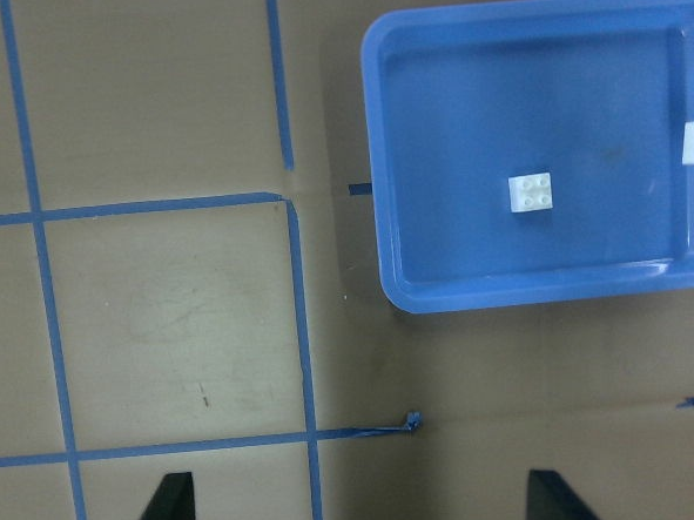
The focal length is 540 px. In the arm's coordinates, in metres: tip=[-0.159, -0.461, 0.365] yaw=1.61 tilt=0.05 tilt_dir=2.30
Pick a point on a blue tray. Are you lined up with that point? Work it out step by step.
Blue tray: at (486, 94)
Going straight down, the gripper lands at: (323, 308)
Offset right in the picture ≈ 0.158 m
Offset up in the picture ≈ 0.201 m
Picture right, in the arm's axes = (cos(yaw), sin(yaw)) = (cos(1.61), sin(1.61)) = (-0.039, 0.999)
Picture up, in the arm's axes = (-sin(yaw), cos(yaw)) = (-0.999, -0.039)
Move = offset right × picture right + offset up × picture up = 0.158 × (-0.039, 0.999) + 0.201 × (-0.999, -0.039) = (-0.207, 0.150) m
Goal = tip + move = (-0.159, -0.461) + (-0.207, 0.150) = (-0.366, -0.311) m
Length of the move = √((-0.207)² + 0.150²) = 0.256 m
Lined up (within 0.02 m)? 0.256 ≥ 0.02, so no
